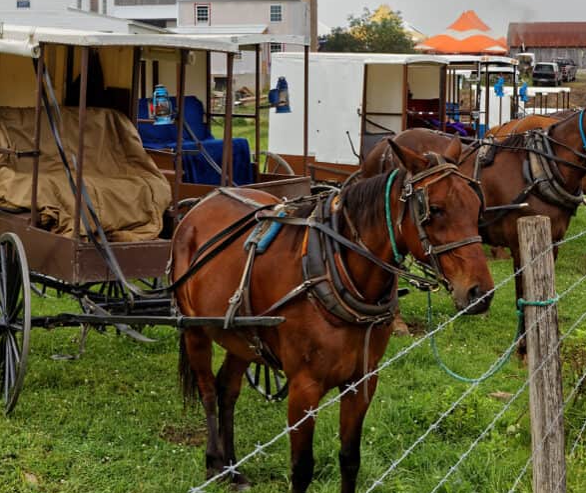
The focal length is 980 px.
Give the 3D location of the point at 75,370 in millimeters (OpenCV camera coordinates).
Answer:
(-1850, 1048, 8353)

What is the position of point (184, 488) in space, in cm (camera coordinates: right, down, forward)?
(-67, 148, 612)

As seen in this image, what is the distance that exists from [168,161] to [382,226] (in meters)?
5.52

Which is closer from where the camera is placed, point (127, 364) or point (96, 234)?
point (96, 234)

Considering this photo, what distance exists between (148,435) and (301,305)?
7.86ft

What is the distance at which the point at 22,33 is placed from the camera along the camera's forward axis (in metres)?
7.40

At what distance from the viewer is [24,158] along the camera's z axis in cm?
809

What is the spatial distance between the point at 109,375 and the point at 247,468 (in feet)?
7.23

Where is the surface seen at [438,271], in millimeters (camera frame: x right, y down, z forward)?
(703, 118, 4753)

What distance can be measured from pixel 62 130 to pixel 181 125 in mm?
1408

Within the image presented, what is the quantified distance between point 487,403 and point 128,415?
2.64m

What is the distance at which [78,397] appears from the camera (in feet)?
25.1

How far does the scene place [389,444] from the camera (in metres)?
6.77

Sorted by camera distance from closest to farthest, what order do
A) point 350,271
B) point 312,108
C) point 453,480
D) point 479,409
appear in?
point 350,271, point 453,480, point 479,409, point 312,108

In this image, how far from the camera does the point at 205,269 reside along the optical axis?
237 inches

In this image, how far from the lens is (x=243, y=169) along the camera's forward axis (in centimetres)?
924

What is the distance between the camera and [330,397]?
7.81 metres

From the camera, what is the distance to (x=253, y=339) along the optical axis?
216 inches

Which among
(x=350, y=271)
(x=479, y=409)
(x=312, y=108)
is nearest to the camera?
(x=350, y=271)

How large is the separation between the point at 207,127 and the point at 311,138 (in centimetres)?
543

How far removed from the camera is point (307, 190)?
27.8 feet

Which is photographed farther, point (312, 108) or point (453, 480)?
point (312, 108)
